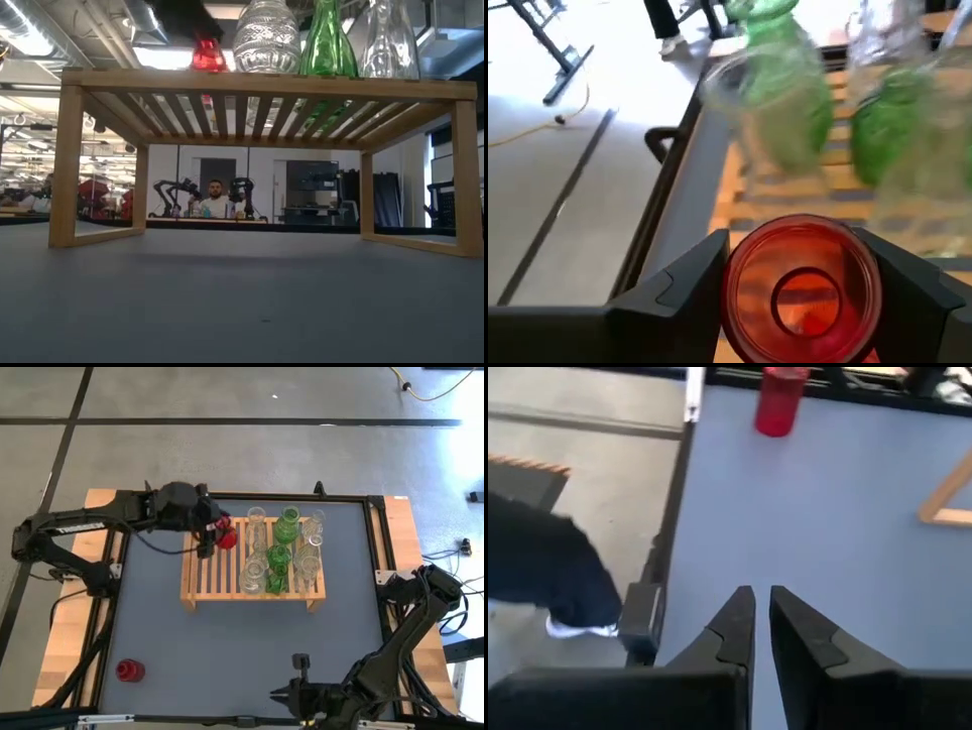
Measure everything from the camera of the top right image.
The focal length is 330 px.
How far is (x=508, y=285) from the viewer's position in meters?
1.635

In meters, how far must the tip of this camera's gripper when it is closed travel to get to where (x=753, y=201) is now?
0.167

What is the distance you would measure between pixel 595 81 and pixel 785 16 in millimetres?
2711

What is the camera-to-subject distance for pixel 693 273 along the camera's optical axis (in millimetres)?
73

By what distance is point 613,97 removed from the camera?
2390 millimetres

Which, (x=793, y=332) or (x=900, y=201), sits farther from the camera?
(x=900, y=201)

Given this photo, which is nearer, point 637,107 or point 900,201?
point 900,201

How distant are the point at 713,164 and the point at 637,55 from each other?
2409mm

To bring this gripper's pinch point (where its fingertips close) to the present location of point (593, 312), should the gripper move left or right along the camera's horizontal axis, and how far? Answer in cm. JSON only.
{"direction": "left", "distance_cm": 3.4}

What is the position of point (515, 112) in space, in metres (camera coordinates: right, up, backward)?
(-1.638, 0.530, -2.641)

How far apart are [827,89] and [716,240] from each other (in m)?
0.189

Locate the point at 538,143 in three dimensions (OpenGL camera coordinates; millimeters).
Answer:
(-1284, 253, -2299)

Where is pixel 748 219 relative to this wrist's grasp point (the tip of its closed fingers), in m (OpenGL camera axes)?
(-0.004, -0.010, -0.156)

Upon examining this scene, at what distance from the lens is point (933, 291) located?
0.060m

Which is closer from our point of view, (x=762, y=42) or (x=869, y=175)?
(x=762, y=42)

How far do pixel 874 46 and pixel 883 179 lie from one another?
0.340ft

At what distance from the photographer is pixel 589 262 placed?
1.577m

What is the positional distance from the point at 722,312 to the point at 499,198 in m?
2.402

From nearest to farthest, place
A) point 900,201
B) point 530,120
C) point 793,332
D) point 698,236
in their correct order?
point 793,332, point 900,201, point 698,236, point 530,120

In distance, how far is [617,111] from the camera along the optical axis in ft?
7.450

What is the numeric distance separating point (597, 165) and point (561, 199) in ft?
0.873

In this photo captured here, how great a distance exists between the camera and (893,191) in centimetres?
23.7

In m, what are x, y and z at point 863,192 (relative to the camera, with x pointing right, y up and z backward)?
(0.106, -0.009, -0.250)

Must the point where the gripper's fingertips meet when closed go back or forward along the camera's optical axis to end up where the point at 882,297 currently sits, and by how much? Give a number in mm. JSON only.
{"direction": "back", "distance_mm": 32}

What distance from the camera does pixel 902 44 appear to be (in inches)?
9.32

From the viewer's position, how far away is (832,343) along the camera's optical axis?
78 mm

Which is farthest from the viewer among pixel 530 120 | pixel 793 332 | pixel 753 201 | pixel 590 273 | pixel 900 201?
pixel 530 120
